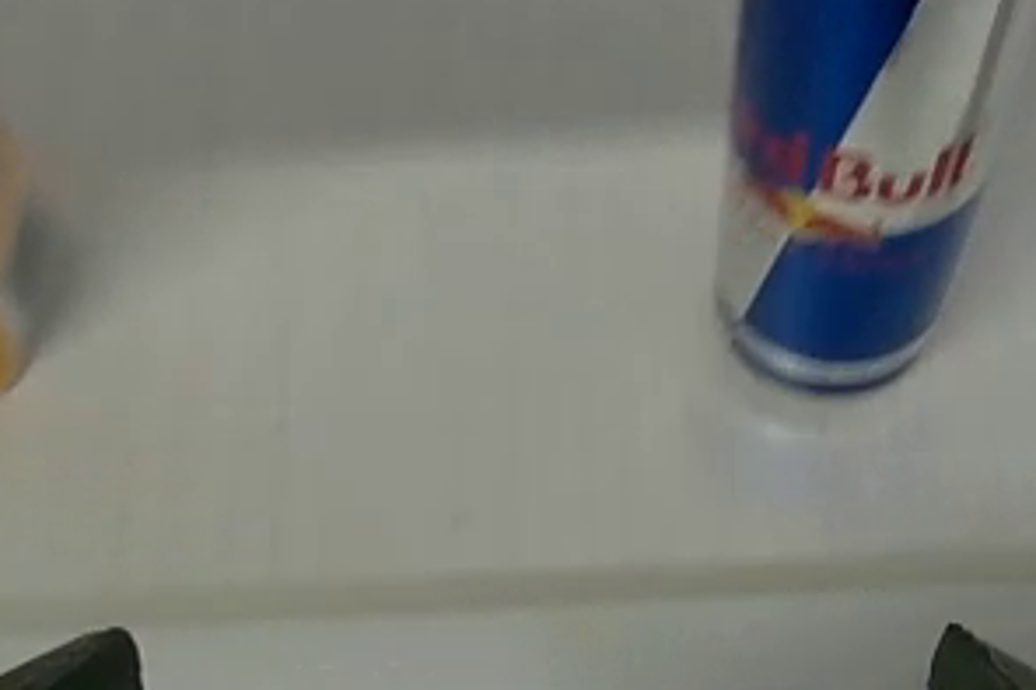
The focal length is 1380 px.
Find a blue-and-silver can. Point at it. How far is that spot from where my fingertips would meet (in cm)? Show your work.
Where the fingertips would meet: pixel (528, 672), depth ≈ 14.9 cm
Blue-and-silver can: pixel (873, 54), depth ≈ 21.8 cm
Ahead = object depth − fingertip depth = 21.8 − 14.9 = 6.9 cm
Right of the fingertips ≈ 5.2 cm
Down from the fingertips ≈ -8.9 cm
Straight-line distance = √(ahead² + right² + down²) = √(6.9² + 5.2² + (-8.9)²) = 12.4 cm
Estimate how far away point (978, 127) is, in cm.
23.7
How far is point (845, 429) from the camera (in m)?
0.314
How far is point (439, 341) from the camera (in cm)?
32.9
